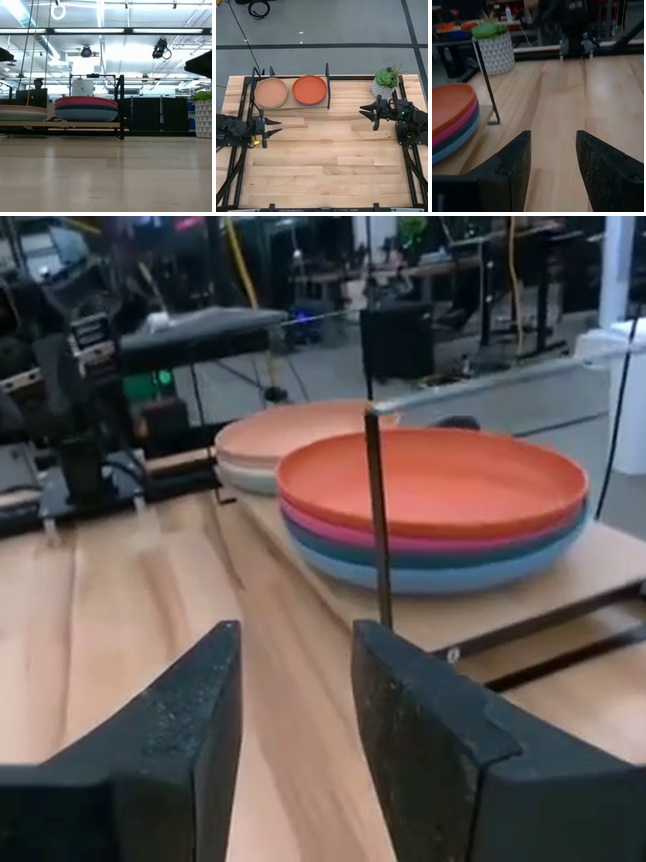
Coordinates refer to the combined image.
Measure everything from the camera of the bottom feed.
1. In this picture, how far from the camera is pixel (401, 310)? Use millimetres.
3492
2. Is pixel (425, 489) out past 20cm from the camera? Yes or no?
Yes
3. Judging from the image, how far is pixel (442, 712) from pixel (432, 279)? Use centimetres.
423.1
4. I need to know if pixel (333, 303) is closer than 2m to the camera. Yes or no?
No
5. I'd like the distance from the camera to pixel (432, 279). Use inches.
152.9
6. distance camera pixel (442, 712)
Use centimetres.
7.2
